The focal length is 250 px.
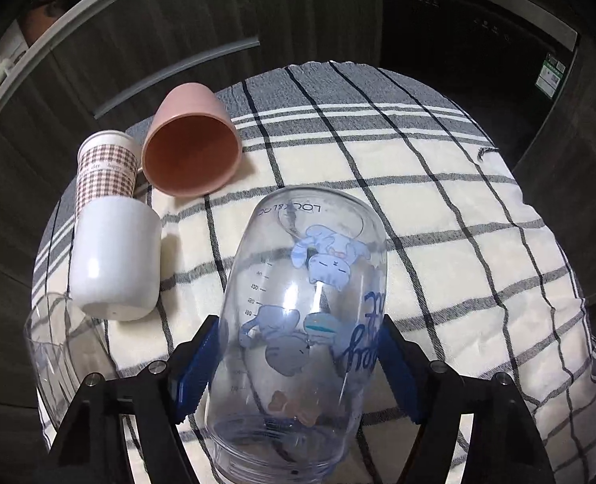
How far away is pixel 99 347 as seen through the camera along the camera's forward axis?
0.421ft

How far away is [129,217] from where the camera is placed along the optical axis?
0.124 metres

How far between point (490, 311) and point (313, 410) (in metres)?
0.142

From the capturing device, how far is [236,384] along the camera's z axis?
0.070 m

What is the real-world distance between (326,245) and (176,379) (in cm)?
6.8

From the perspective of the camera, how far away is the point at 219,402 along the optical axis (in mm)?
71

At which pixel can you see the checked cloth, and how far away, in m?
(459, 232), 0.154 m

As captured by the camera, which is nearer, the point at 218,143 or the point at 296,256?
the point at 296,256

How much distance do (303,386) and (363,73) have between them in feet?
1.149

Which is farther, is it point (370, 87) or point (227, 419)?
point (370, 87)

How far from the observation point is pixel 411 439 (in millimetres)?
97

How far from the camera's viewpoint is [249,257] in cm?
9.1

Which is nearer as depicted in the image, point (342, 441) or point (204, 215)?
point (342, 441)

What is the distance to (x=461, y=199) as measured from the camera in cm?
16.6

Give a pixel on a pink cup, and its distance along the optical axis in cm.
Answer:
(192, 155), 17.9 cm

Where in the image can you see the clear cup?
[300, 335]

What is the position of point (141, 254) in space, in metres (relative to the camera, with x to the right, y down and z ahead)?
(-0.094, 0.006, 0.125)

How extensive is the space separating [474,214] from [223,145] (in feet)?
0.680

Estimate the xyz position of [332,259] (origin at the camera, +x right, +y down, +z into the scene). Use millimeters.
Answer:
(11, 6, 81)

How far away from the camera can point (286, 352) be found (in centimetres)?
6.9
